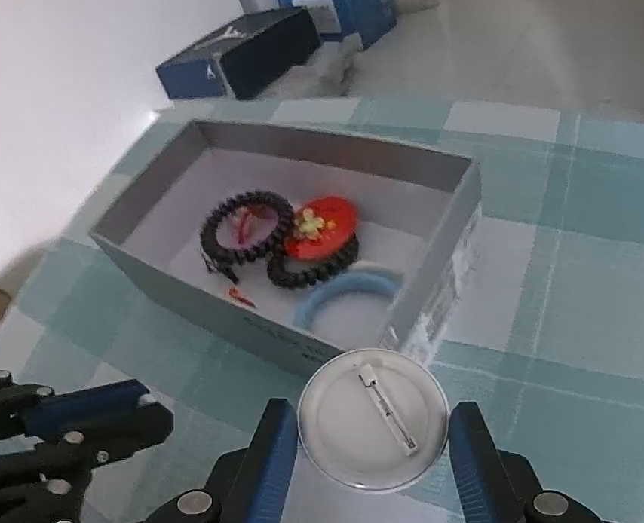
Nearer to camera: the surface at x=497, y=19, or the surface at x=123, y=484? Answer in a sentence.
The surface at x=123, y=484 is in front.
distance camera the surface at x=395, y=248
Tell me briefly.
Roughly 23.7 cm.
In this image, is the surface at x=326, y=47 over 200 cm away from the camera? Write 1 for yes and 0 for no.
0
